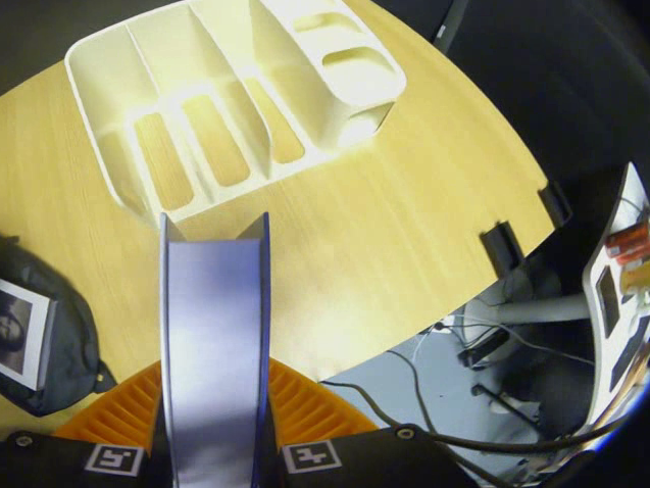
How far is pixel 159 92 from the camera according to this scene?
1.230ft

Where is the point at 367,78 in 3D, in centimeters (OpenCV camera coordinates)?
(6.1, -19.4, 31.0)

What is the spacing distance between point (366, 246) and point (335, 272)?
0.179 feet

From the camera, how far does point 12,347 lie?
26.0cm

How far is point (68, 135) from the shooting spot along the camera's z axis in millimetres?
375

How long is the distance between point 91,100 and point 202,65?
170mm

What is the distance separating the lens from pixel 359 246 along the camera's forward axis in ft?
1.380

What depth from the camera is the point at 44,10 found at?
0.781 ft

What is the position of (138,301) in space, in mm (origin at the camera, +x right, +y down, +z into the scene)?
(-230, 87, 359)

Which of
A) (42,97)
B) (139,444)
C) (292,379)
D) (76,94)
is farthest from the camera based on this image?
(42,97)

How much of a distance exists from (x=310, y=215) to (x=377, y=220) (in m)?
0.088

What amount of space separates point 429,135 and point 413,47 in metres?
0.235

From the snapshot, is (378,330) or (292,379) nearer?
(292,379)

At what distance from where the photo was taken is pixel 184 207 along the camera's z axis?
39.4 cm

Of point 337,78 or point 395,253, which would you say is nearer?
point 337,78

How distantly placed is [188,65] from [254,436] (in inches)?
18.28

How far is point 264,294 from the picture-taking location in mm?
106

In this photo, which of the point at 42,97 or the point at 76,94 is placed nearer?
the point at 76,94

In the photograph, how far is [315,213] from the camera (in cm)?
42.6

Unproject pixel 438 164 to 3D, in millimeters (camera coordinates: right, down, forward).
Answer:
(176, -124, 454)

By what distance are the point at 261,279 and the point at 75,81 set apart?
0.337 metres

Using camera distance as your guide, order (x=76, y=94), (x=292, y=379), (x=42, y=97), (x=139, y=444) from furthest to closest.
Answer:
(x=42, y=97) > (x=76, y=94) > (x=292, y=379) > (x=139, y=444)

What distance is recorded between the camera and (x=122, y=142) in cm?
35.4
